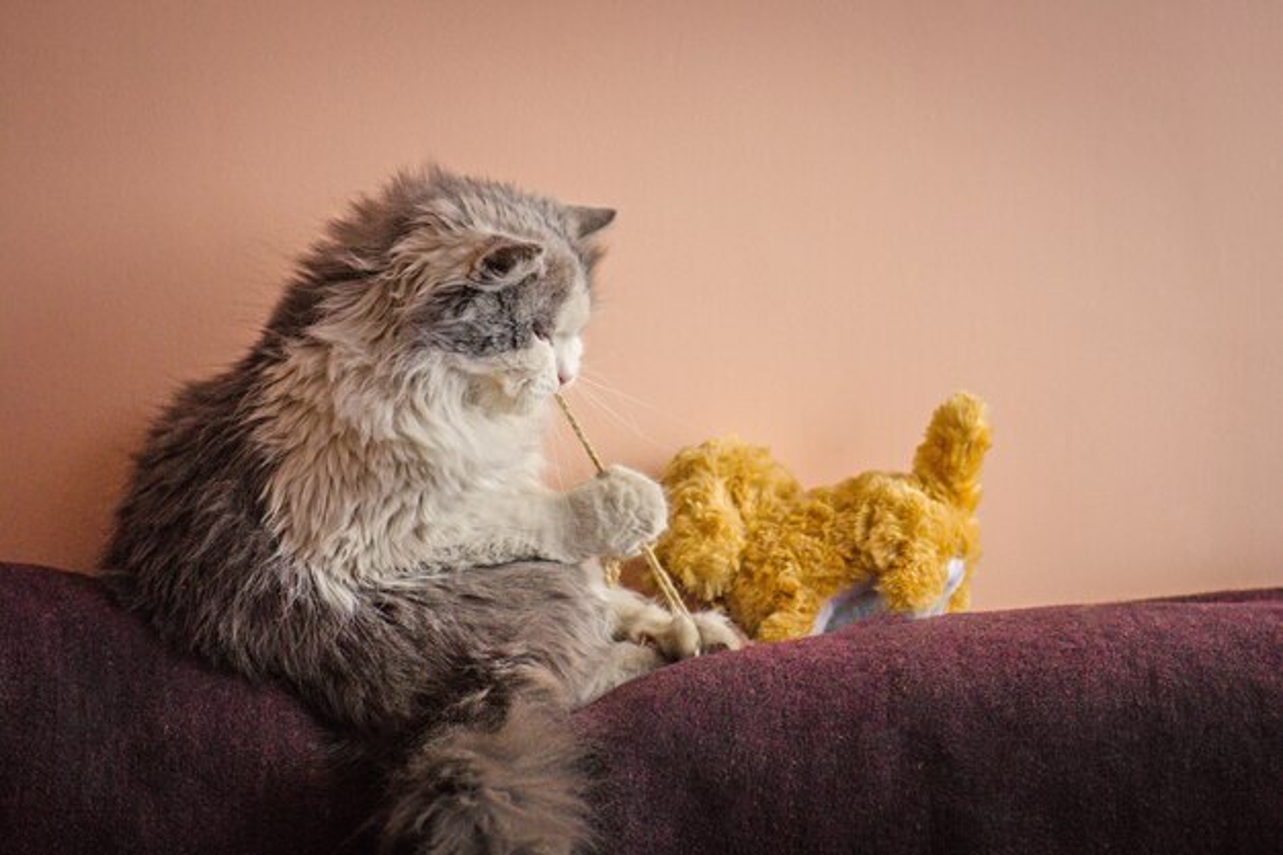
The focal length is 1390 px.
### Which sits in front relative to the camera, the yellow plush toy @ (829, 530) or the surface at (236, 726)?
surface at (236, 726)

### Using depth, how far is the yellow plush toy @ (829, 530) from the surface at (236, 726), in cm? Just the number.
34.4

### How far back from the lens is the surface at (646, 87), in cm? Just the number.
84.7

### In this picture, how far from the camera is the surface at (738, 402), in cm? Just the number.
87.3

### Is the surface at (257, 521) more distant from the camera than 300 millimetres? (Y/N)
Y.

